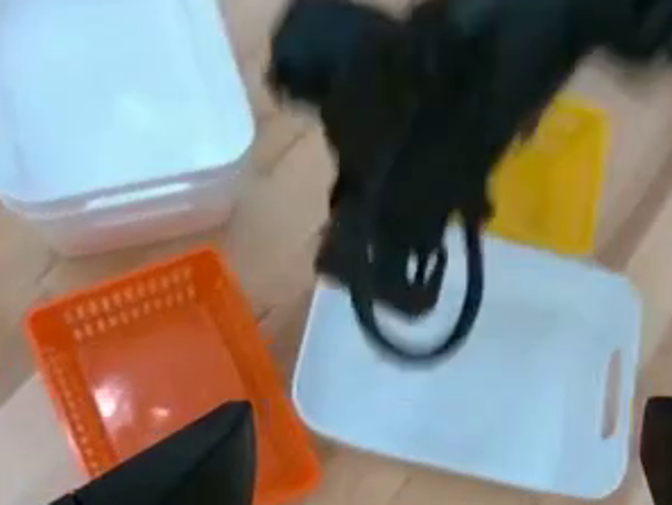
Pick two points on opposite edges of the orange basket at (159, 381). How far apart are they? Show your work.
True size ≈ 12.0 cm
Edges: (72, 449), (271, 355)
Apparent size = √((271 − 72)² + (449 − 355)²) = 220 px
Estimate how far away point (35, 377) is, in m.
0.44
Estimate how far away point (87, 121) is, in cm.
48.3
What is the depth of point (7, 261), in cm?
45.5
